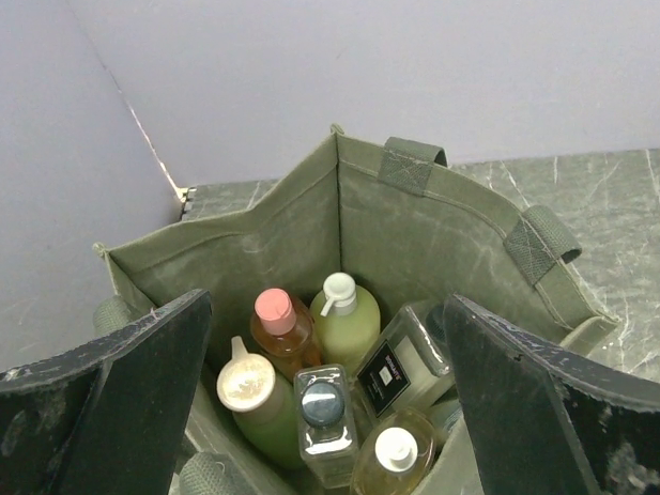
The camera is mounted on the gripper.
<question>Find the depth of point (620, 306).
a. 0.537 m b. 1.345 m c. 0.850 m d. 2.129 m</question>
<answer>a</answer>
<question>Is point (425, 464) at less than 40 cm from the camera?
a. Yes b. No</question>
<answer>a</answer>
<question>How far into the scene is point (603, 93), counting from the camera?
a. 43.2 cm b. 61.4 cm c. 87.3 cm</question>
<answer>b</answer>
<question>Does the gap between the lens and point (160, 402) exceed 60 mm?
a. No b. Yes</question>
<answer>b</answer>
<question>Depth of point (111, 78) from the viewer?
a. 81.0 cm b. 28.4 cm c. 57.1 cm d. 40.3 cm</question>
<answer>c</answer>
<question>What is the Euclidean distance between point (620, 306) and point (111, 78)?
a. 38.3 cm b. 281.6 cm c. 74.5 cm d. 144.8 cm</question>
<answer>c</answer>
